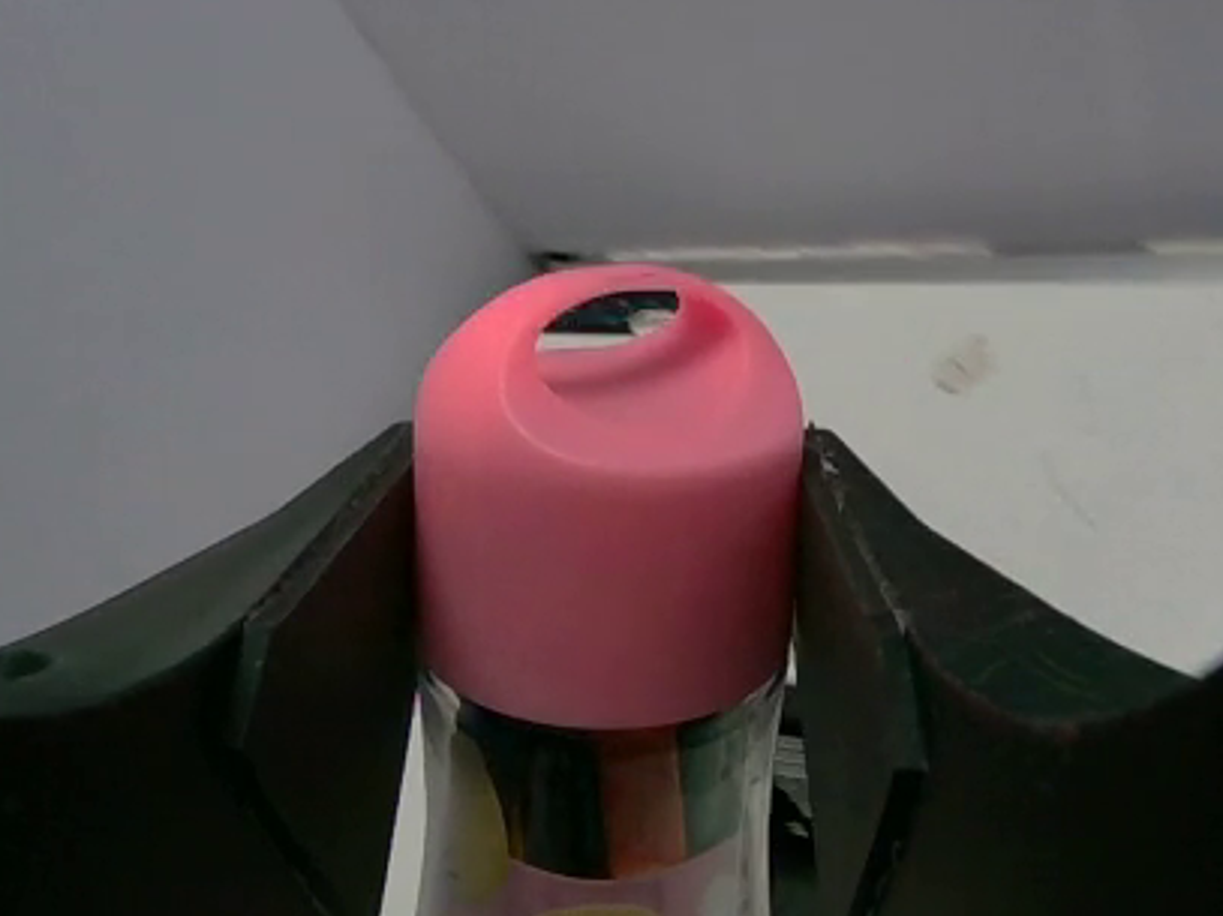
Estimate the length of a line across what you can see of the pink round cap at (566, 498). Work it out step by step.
Physical size ≈ 4.0 cm
Endpoints: (416, 498), (794, 498)
Size in the image = 794 - 416 = 378 px
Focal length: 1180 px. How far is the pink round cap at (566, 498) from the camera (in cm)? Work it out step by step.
Depth = focal length · physical size / size in the image = 1180 · 4.0 / 378 = 12.5 cm
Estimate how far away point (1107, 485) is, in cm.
47.8
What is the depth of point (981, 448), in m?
0.515
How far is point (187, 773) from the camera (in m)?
0.070
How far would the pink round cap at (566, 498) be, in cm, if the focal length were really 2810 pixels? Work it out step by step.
Depth = focal length · physical size / size in the image = 2810 · 4.0 / 378 = 29.7 cm
